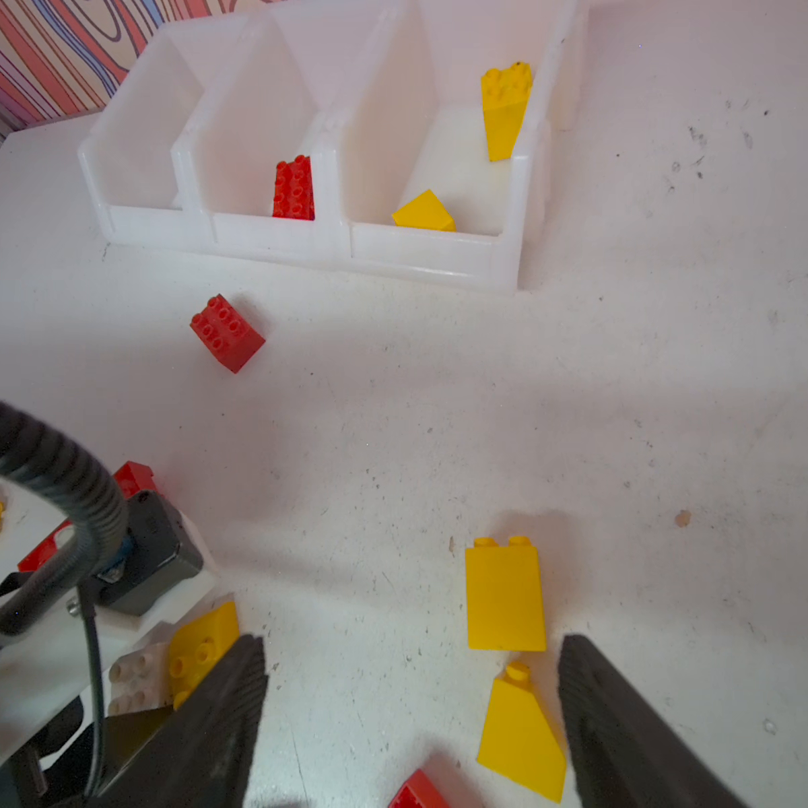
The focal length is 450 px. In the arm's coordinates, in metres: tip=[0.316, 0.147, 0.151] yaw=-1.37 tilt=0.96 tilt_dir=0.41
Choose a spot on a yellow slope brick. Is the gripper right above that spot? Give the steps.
Yellow slope brick: pixel (516, 736)
Where the gripper would land: (485, 653)
Gap right in the picture ≈ 0.010 m
Gap up in the picture ≈ -0.027 m
Picture right, in the arm's axes = (cos(yaw), sin(yaw)) = (cos(-1.37), sin(-1.37)) = (0.199, -0.980)
Picture up, in the arm's axes = (-sin(yaw), cos(yaw)) = (0.980, 0.199)
Move = gap right × picture right + gap up × picture up = 0.010 × (0.199, -0.980) + (-0.027) × (0.980, 0.199) = (-0.024, -0.015) m
Goal = tip + move = (0.316, 0.147) + (-0.024, -0.015) = (0.292, 0.132) m
Length of the move = √((-0.024)² + (-0.015)²) = 0.028 m
Lined up (within 0.02 m)? 0.028 ≥ 0.02, so no
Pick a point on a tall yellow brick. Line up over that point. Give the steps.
Tall yellow brick: pixel (503, 596)
Where the gripper would land: (485, 653)
Gap right in the picture ≈ 0.009 m
Gap up in the picture ≈ 0.021 m
Picture right, in the arm's axes = (cos(yaw), sin(yaw)) = (cos(-1.37), sin(-1.37)) = (0.199, -0.980)
Picture up, in the arm's axes = (-sin(yaw), cos(yaw)) = (0.980, 0.199)
Move = gap right × picture right + gap up × picture up = 0.009 × (0.199, -0.980) + 0.021 × (0.980, 0.199) = (0.022, -0.005) m
Goal = tip + move = (0.316, 0.147) + (0.022, -0.005) = (0.338, 0.142) m
Length of the move = √(0.022² + (-0.005)²) = 0.023 m
Lined up before the move (within 0.02 m)? 0.023 ≥ 0.02, so no
